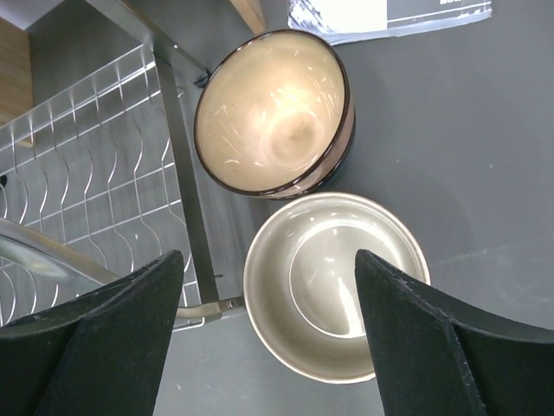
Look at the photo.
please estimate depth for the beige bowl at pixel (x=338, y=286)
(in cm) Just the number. 31.1
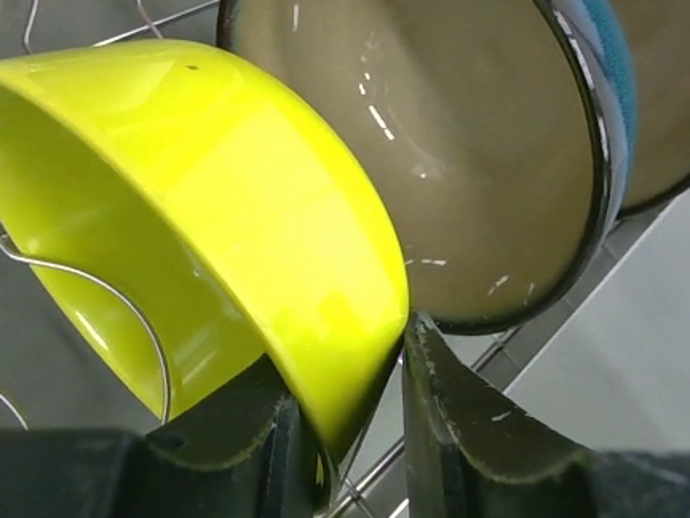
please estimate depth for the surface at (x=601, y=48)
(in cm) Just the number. 12.4
